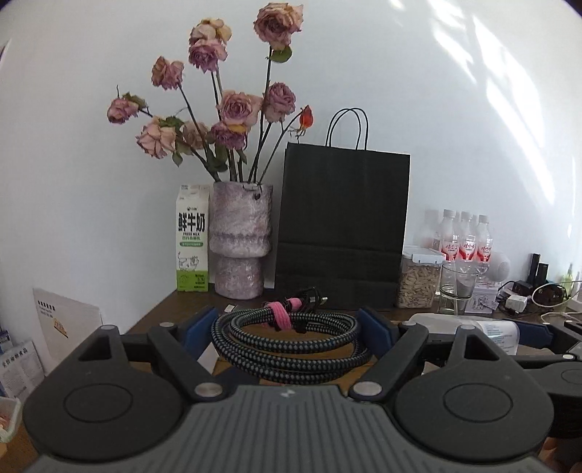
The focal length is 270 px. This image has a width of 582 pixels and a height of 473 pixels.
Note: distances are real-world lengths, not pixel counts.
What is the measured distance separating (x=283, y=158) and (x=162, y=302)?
1.318 feet

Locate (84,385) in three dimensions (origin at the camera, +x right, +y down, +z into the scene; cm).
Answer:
(-5.2, 3.6, 4.7)

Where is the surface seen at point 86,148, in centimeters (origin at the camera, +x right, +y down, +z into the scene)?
(-61.0, -28.5, 61.3)

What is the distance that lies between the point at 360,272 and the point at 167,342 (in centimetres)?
48.4

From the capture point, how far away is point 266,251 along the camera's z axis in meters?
0.55

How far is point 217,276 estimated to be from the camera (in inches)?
22.37

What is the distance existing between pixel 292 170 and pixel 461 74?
1.909ft

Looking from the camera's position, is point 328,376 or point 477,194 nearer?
point 328,376

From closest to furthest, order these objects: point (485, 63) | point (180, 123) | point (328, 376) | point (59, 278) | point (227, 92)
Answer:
point (328, 376) → point (227, 92) → point (180, 123) → point (485, 63) → point (59, 278)

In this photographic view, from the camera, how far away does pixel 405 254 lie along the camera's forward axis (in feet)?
1.74

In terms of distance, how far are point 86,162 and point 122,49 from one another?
0.37 metres

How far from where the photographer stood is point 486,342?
0.07 metres

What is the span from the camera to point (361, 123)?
1.895 ft

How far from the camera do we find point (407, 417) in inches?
1.79

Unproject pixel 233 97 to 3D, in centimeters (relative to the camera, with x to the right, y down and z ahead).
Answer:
(-8.9, -23.6, 39.1)

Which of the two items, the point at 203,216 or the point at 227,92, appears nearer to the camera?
the point at 227,92

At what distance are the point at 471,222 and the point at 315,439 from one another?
723mm

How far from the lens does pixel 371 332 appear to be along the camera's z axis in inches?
4.98

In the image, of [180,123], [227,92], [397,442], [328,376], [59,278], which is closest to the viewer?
[397,442]

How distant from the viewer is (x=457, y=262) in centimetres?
56.2

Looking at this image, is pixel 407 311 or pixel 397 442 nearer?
pixel 397 442

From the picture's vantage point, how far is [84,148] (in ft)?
2.01

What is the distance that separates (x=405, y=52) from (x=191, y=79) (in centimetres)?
56.3
